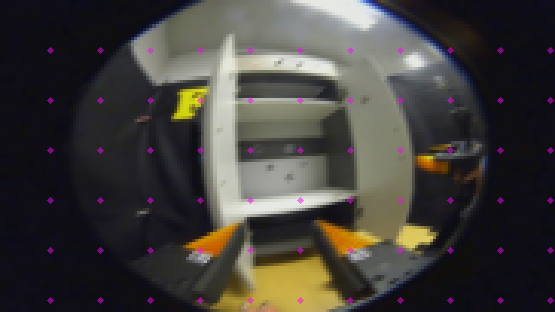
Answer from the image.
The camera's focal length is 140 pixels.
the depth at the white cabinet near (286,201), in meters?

0.556

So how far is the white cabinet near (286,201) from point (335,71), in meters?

0.780

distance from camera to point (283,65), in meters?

0.520

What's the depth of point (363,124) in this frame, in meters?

0.459

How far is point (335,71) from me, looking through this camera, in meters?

0.560

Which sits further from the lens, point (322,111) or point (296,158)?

point (296,158)

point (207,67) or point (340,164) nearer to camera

point (340,164)

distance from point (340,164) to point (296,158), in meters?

0.242

